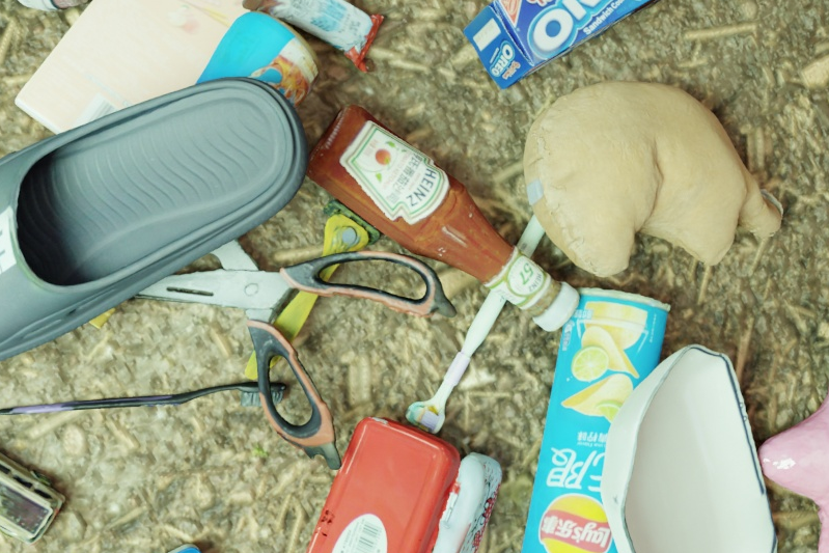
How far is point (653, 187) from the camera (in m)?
0.636
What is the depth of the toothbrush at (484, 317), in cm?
67.3
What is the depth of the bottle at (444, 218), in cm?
64.0
